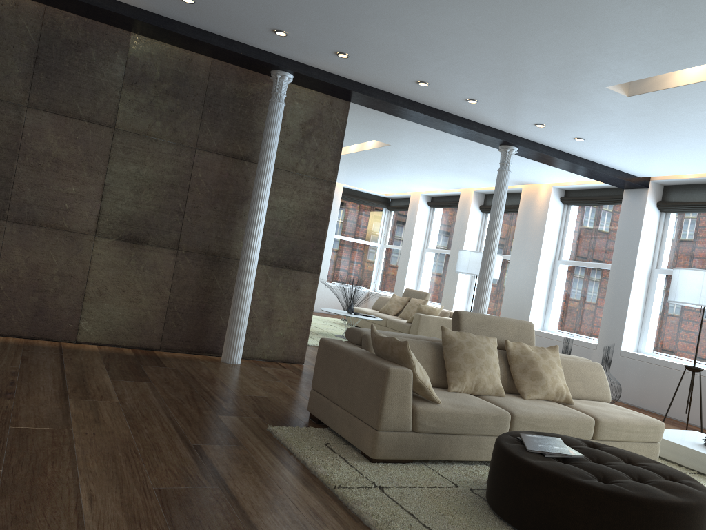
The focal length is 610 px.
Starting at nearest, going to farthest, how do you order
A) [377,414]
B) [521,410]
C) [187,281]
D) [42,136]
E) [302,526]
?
1. [302,526]
2. [377,414]
3. [521,410]
4. [42,136]
5. [187,281]

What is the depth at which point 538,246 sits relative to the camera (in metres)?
9.92

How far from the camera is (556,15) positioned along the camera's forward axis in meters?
4.04

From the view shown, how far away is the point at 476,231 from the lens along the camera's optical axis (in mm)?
11798

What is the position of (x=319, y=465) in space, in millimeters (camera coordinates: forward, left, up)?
(3351, 183, -1098)

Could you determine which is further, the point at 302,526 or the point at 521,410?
the point at 521,410

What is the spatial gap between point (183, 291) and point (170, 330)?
40 cm

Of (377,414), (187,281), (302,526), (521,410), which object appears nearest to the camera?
(302,526)

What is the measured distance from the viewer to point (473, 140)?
290 inches

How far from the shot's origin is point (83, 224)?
556 centimetres

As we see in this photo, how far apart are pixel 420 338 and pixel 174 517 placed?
2.47 metres

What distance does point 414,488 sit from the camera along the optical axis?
10.7 ft

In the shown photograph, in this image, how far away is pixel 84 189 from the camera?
18.2ft

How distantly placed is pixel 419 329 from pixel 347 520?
7.37 metres

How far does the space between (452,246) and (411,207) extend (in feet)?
6.38

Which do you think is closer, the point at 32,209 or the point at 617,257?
the point at 32,209

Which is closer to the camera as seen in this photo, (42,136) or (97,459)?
(97,459)

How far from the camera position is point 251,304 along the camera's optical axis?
20.8 feet

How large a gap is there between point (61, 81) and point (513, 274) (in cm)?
746

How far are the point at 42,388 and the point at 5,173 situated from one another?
2.28m

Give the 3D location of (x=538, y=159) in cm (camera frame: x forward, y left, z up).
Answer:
(772, -234, 134)

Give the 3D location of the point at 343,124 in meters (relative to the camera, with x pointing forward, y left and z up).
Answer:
(6.65, 0.11, 1.53)

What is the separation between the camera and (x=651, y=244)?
330 inches
